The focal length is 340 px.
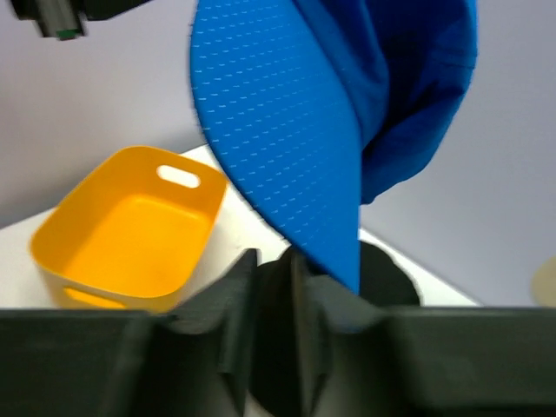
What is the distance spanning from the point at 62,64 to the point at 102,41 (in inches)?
3.11

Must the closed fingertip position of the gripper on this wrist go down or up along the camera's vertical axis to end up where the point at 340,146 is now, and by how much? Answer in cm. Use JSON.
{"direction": "up", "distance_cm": 4.4}

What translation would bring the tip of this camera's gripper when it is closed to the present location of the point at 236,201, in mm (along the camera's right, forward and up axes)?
(-87, 630, 31)

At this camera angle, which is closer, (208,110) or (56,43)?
(208,110)

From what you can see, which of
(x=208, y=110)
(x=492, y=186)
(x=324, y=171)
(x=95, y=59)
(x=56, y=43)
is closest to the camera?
(x=208, y=110)

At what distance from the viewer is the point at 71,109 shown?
1.942 feet

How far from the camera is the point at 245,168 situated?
100mm

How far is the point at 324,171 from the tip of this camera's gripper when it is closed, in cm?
4.5

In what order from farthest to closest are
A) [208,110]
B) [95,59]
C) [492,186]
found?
[492,186] → [95,59] → [208,110]

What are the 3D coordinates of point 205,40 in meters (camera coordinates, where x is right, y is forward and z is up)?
(-0.021, 0.103, 0.051)

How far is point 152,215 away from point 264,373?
0.391 m

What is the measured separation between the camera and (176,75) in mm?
756

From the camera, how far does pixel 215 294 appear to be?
91 millimetres

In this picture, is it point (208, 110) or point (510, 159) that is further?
point (510, 159)

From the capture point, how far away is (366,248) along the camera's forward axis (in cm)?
41.5

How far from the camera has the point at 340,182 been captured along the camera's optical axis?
5.23 inches

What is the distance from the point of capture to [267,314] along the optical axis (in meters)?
0.399

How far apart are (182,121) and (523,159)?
2.426 ft

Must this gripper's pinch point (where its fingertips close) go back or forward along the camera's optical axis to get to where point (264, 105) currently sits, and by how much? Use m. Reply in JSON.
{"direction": "back", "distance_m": 0.038}

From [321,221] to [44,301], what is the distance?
52.9 centimetres

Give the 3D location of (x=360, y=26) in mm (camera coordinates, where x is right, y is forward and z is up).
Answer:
(37, 149, 80)

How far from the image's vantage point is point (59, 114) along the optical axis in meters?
0.576

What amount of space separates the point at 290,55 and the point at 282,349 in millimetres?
343

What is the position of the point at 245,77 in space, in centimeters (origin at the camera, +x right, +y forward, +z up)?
(-1.0, 10.9, 4.1)

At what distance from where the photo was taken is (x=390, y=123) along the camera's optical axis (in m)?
0.186

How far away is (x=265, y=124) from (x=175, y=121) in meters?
0.798
